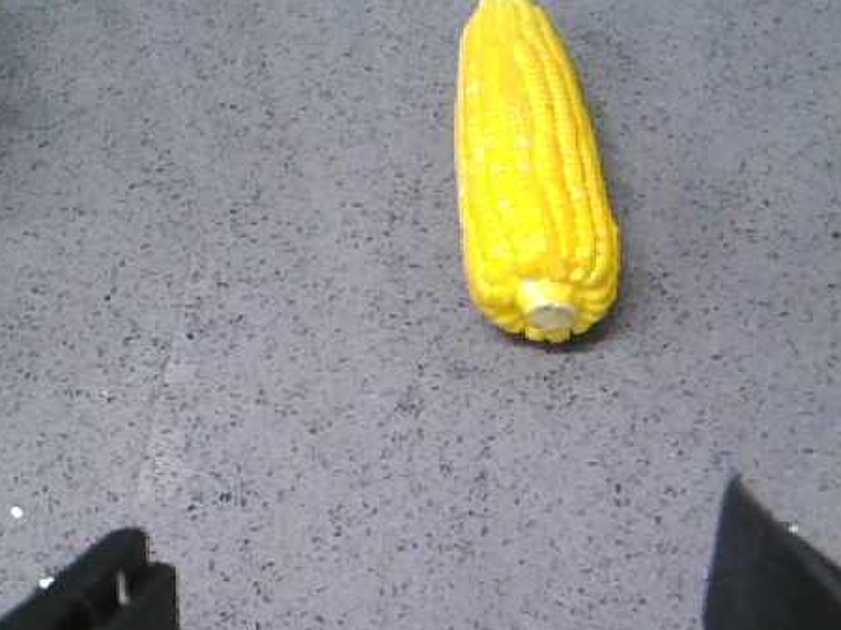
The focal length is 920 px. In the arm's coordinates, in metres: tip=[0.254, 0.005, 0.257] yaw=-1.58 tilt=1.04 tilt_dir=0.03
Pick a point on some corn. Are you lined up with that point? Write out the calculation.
Corn: at (542, 249)
Spot straight below the gripper: below the picture
Error right in the picture ≈ 0.028 m
Error up in the picture ≈ 0.149 m
Picture right, in the arm's axes = (cos(yaw), sin(yaw)) = (cos(-1.58), sin(-1.58)) = (-0.009, -1.000)
Picture up, in the arm's axes = (-sin(yaw), cos(yaw)) = (1.000, -0.009)
Move = error right * picture right + error up * picture up = 0.028 * (-0.009, -1.000) + 0.149 * (1.000, -0.009) = (0.149, -0.029) m
Target = tip + move = (0.254, 0.005) + (0.149, -0.029) = (0.403, -0.024) m
Length of the move = sqrt(0.149^2 + (-0.029)^2) = 0.152 m
Lined up (within 0.02 m)? 0.152 >= 0.02, so no
